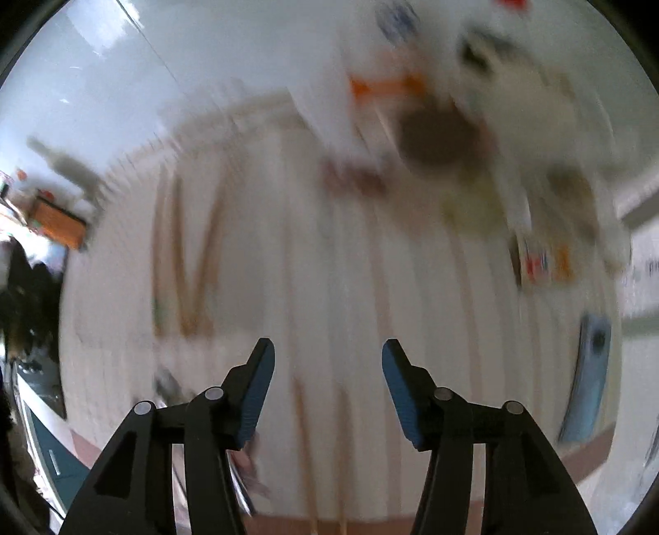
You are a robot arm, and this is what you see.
Q1. Tell me how far into the scene the surface at [195, 359] sits, measured from the camera. [mm] Tell me briefly.
A1. The scene depth at the surface at [195, 359] is 236 millimetres.

Q2. Distance of the surface at [518, 408] from camera < 140 millimetres? Answer yes or no.
A2. Yes

Q3. Find the distance between the surface at [347, 270] and the camera. [mm] Use a full sentence.
A3. Relative to the camera, the surface at [347, 270] sits at a depth of 237 millimetres.

Q4. Depth estimate for the surface at [396, 181], please. [mm] Use a full sentence.
A4. The estimated depth of the surface at [396, 181] from the camera is 232 millimetres.

Q5. From the camera, how far is the surface at [145, 211], in mm? Use a full sentence.
A5. The photo places the surface at [145, 211] at a depth of 299 millimetres.

